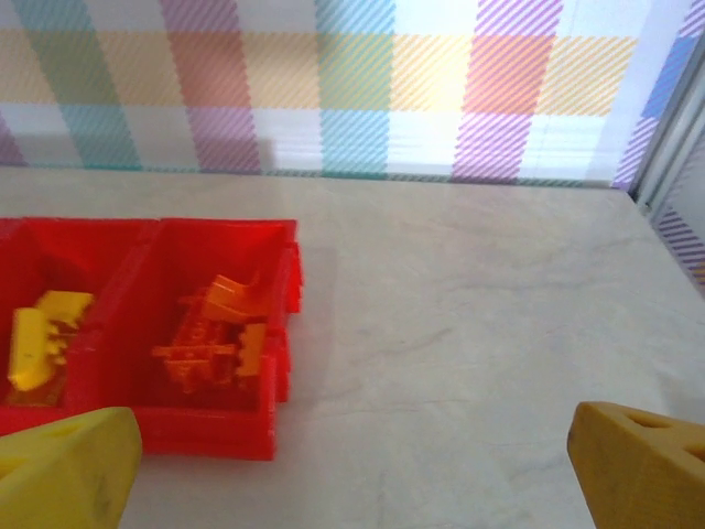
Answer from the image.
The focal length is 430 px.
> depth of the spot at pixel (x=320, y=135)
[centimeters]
56.4 cm
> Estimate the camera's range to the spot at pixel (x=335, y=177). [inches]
23.7 in
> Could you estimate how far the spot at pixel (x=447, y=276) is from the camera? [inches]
16.7 in
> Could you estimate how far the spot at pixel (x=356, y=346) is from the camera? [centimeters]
36.1 cm
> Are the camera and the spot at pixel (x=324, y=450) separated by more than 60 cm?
No
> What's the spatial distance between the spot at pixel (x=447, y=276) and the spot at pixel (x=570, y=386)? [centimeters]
14.5 cm
